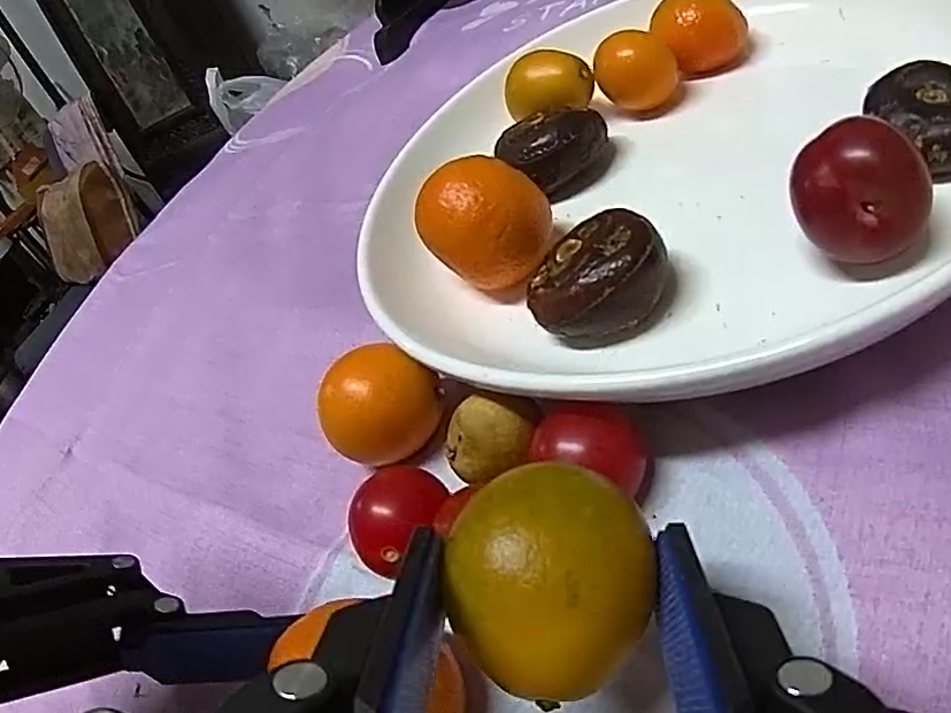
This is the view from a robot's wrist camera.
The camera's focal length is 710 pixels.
To tow the greenish orange at (x=551, y=580) over to the plum, which way should the robot drag it, right or left?
A) right
B) left
A) right
Imagine wiping the image blank with a sideways stroke beginning at the left border. Does the white plate at (x=737, y=211) vanish ahead of the centre point?
A) yes
B) no
B) no
To bring the greenish orange at (x=551, y=580) horizontally closer to the plum, is moving it leftward in the image the wrong way?
A) yes
B) no
A) yes
